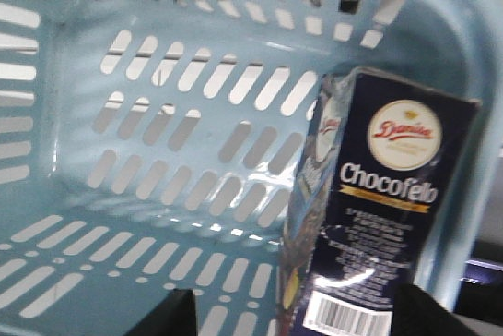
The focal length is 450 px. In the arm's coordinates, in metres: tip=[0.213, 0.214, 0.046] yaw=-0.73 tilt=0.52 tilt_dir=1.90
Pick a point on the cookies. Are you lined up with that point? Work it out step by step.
Cookies: at (374, 232)
Going straight down, the gripper lands at: (362, 267)
Gap right in the picture ≈ 0.004 m
Gap up in the picture ≈ 0.015 m
Picture right, in the arm's axes = (cos(yaw), sin(yaw)) = (cos(-0.73), sin(-0.73)) = (0.745, -0.667)
Picture up, in the arm's axes = (-sin(yaw), cos(yaw)) = (0.667, 0.745)
Move = gap right × picture right + gap up × picture up = 0.004 × (0.745, -0.667) + 0.015 × (0.667, 0.745) = (0.013, 0.009) m
New position = tip + move = (0.213, 0.214) + (0.013, 0.009) = (0.226, 0.223) m
Length of the move = √(0.013² + 0.009²) = 0.016 m
Lined up (within 0.02 m)? 0.016 < 0.02, so yes
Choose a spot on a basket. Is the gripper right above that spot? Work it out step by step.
Basket: at (491, 111)
Going straight down, the gripper lands at: (362, 267)
Gap right in the picture ≈ 0.040 m
Gap up in the picture ≈ 0.060 m
Picture right, in the arm's axes = (cos(yaw), sin(yaw)) = (cos(-0.73), sin(-0.73)) = (0.745, -0.667)
Picture up, in the arm's axes = (-sin(yaw), cos(yaw)) = (0.667, 0.745)
Move = gap right × picture right + gap up × picture up = 0.040 × (0.745, -0.667) + 0.060 × (0.667, 0.745) = (0.070, 0.018) m
New position = tip + move = (0.213, 0.214) + (0.070, 0.018) = (0.283, 0.232) m
Length of the move = √(0.070² + 0.018²) = 0.072 m
Lined up (within 0.02 m)? 0.072 ≥ 0.02, so no
